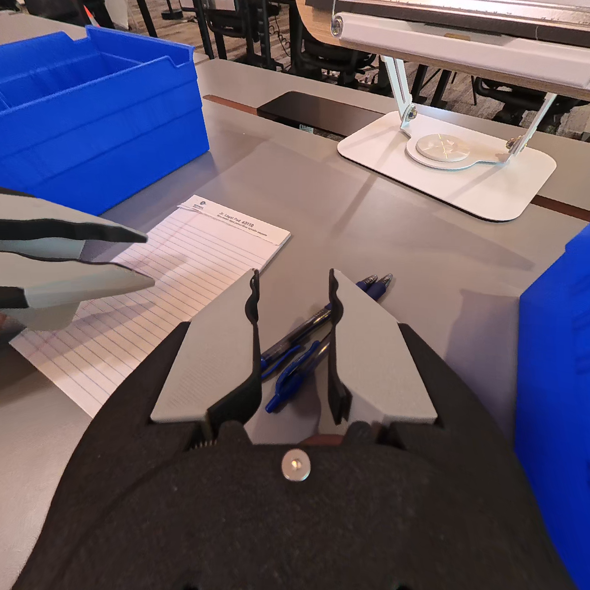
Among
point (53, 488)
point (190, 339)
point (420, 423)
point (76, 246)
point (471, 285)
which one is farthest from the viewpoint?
point (471, 285)

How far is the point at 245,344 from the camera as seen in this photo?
83 millimetres

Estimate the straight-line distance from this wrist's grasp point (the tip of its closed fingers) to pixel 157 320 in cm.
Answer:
12.3

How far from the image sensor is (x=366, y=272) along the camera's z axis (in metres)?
0.22

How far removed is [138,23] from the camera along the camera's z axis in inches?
148.97

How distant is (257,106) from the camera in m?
0.42

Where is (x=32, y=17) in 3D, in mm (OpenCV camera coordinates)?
(-950, -1001, 894)

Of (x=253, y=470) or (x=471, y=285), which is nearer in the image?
(x=253, y=470)

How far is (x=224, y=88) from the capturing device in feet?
1.54

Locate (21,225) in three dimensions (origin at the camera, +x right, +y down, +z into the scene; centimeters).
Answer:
(-16.7, -4.3, 15.1)

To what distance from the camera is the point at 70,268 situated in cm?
14.3

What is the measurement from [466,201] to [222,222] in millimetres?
259

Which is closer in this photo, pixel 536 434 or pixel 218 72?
pixel 536 434

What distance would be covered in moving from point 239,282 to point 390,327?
6.9cm

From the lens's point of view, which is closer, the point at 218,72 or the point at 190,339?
the point at 190,339

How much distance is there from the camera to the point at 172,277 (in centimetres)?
22.1

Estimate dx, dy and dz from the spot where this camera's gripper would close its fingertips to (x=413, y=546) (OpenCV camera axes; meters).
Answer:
(0.020, 0.055, -0.113)

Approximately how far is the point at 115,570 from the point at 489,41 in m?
0.30

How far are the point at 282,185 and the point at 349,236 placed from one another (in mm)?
112

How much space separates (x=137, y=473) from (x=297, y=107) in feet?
1.66

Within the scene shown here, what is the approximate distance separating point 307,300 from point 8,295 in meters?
0.17

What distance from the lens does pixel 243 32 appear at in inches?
84.94

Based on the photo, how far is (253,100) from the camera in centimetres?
43.3

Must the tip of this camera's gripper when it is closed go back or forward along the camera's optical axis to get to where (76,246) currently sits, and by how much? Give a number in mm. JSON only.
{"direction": "forward", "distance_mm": 32}

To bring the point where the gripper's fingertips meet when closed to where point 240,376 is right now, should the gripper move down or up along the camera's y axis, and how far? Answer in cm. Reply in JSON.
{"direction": "down", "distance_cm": 3.8}

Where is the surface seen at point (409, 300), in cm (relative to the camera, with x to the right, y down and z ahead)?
(9.3, 0.4, 20.1)

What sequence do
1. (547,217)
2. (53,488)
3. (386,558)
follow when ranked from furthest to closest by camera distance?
(547,217), (53,488), (386,558)
